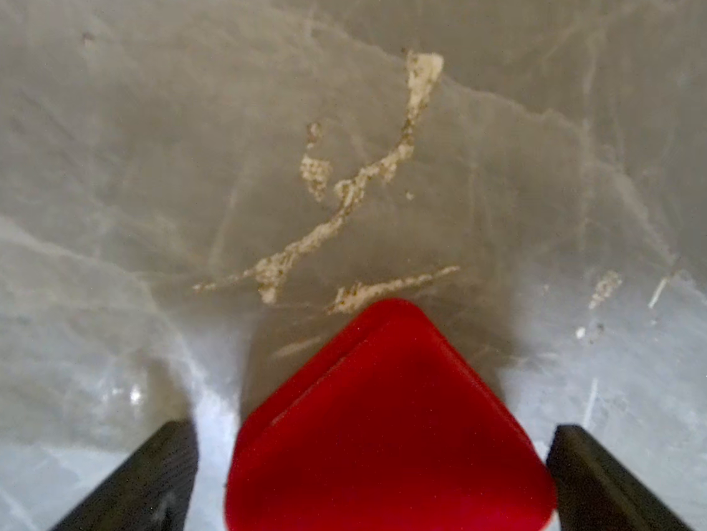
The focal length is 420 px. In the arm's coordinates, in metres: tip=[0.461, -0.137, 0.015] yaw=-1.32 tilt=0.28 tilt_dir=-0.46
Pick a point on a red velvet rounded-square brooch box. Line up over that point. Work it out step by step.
Red velvet rounded-square brooch box: pixel (388, 491)
Where the gripper would land: (365, 447)
Offset right in the image ~ 0.002 m
Offset up in the image ~ 0.001 m
Image right, in the arm's axes = (cos(yaw), sin(yaw)) = (cos(-1.32), sin(-1.32)) = (0.248, -0.969)
Image up, in the arm's axes = (-sin(yaw), cos(yaw)) = (0.969, 0.248)
Move = offset right * image right + offset up * image up = 0.002 * (0.248, -0.969) + 0.001 * (0.969, 0.248) = (0.001, -0.002) m
New position = tip + move = (0.461, -0.137) + (0.001, -0.002) = (0.462, -0.139) m
Distance to move = sqrt(0.001**2 + (-0.002)**2) = 0.002 m
Lined up to begin with (within 0.02 m)? 0.002 < 0.02, so yes
